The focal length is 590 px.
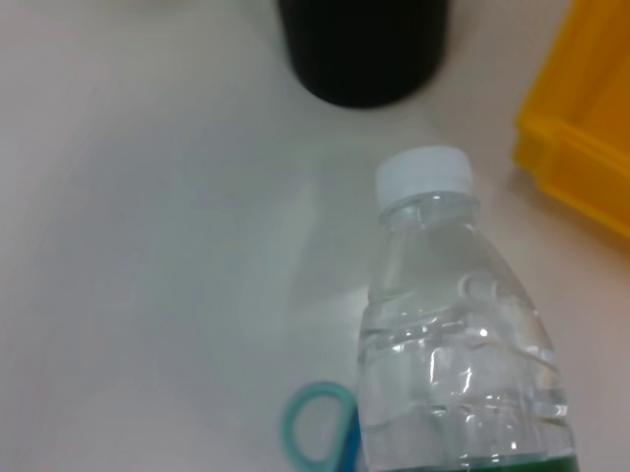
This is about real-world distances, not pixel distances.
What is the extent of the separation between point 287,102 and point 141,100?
76mm

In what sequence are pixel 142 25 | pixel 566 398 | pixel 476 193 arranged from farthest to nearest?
pixel 142 25
pixel 476 193
pixel 566 398

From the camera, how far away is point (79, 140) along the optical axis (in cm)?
30.2

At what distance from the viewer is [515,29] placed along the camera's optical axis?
0.302 meters

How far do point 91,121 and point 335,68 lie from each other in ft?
0.427

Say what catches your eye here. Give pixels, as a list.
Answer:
- cap [424,176]

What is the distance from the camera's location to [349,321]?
0.828ft

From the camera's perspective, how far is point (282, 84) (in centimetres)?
30.3

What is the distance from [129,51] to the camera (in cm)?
32.0

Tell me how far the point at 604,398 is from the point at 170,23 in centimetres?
27.7

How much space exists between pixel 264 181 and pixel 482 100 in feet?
0.367

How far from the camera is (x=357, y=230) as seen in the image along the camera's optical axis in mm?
268

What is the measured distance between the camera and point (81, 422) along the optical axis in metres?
0.247

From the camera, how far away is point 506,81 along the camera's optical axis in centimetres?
29.1

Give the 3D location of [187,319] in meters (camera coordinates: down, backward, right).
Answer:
(0.035, -0.260, -0.058)

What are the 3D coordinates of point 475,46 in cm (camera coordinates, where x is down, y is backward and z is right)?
(-9.6, -30.0, 7.7)

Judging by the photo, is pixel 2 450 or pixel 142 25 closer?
pixel 2 450

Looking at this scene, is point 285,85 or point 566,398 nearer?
point 566,398
